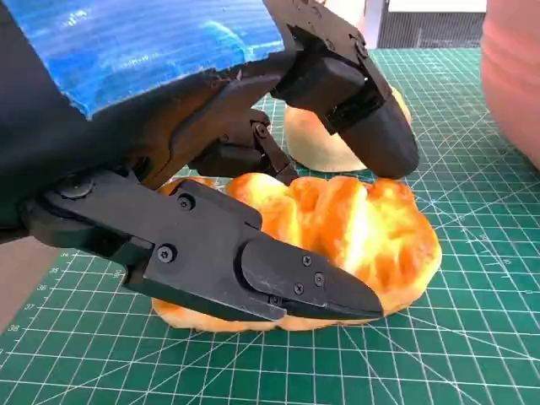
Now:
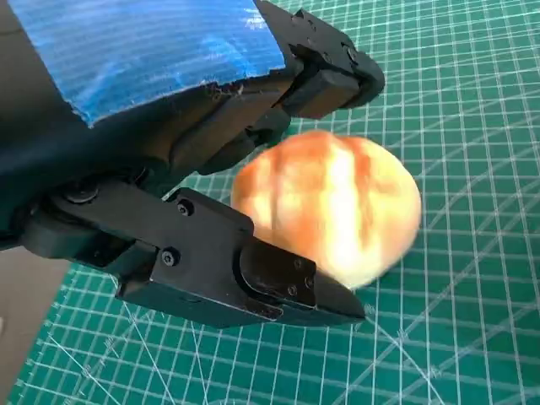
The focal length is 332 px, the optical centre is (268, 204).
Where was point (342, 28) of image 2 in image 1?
hidden
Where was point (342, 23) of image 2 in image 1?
hidden
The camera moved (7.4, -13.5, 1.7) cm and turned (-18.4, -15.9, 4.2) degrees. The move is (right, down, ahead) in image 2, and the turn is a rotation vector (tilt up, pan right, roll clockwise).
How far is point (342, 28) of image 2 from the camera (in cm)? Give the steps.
Same point in image 1: hidden, so can't triangulate
Estimated depth ~ 23.0 cm
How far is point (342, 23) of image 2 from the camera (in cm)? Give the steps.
Same point in image 1: hidden, so can't triangulate
Estimated depth ~ 23.3 cm
